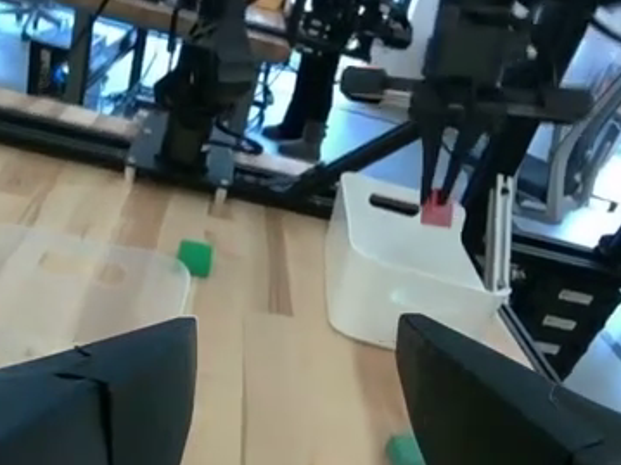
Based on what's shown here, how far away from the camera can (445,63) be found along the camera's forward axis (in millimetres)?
411

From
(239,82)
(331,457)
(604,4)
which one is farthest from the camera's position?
(239,82)

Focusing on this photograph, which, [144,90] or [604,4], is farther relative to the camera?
[144,90]

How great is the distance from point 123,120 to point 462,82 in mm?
493

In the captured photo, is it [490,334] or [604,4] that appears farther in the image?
[490,334]

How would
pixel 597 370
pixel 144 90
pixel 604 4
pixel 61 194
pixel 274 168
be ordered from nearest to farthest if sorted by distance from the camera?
pixel 604 4 < pixel 61 194 < pixel 274 168 < pixel 597 370 < pixel 144 90

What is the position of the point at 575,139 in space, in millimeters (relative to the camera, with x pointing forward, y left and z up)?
(2591, -1143, 406)

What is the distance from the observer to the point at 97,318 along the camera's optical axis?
1.332 feet

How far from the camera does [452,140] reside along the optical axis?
0.458m

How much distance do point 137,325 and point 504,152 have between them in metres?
0.483

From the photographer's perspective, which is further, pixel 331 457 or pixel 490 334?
pixel 490 334

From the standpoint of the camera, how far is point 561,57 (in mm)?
651

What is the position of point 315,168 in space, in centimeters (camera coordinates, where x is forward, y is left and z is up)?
(68.8, -0.4, 7.7)

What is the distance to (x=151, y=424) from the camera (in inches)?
2.79

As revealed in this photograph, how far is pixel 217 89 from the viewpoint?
58.9cm

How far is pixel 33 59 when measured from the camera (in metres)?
2.293

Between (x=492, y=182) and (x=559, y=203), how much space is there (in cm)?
195.1

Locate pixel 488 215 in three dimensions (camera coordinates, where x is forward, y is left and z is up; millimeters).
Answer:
(683, -205, 20)

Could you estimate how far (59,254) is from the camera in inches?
18.10

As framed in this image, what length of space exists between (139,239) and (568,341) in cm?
60.8

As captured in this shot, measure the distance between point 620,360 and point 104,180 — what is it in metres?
2.602

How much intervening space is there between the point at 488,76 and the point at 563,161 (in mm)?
2344

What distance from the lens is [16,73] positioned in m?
2.965
